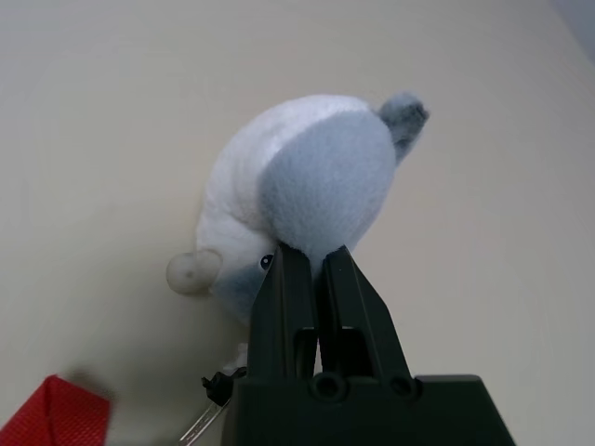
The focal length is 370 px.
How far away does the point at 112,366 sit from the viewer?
146 mm

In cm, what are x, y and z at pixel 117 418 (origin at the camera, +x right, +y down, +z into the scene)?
(-6.8, 7.6, 14.0)

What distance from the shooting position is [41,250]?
15.4 cm

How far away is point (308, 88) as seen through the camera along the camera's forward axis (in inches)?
9.72

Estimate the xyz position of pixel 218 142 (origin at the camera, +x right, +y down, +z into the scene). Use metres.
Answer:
(-0.041, -0.044, 0.203)

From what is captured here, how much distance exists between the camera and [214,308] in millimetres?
168

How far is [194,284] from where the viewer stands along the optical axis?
0.16 meters

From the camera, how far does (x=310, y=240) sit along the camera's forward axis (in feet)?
0.38

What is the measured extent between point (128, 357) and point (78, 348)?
0.02 meters

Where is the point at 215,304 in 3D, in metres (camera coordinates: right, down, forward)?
(-0.036, 0.038, 0.169)

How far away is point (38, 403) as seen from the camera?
0.12 meters

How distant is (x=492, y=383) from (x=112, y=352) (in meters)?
0.19

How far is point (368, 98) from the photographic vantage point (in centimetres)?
26.5

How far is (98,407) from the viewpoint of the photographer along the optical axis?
0.441 ft

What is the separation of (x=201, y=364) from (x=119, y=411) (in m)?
0.04
